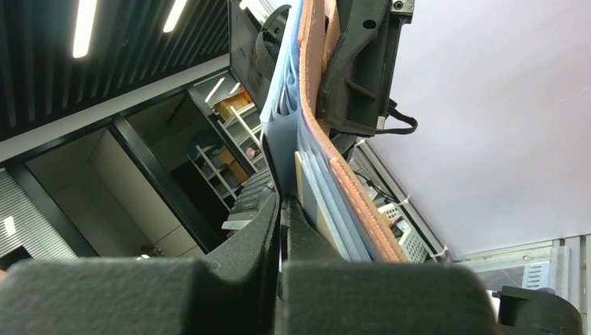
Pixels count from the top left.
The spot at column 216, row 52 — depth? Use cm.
The depth is 475.8 cm.

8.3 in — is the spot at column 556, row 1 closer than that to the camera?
no

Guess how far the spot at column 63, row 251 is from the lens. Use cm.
It's about 335.9 cm away.

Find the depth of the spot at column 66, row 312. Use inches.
It's about 1.2 in away.

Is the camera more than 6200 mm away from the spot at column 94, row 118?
no

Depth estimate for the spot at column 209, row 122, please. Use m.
Estimated at 4.344 m.

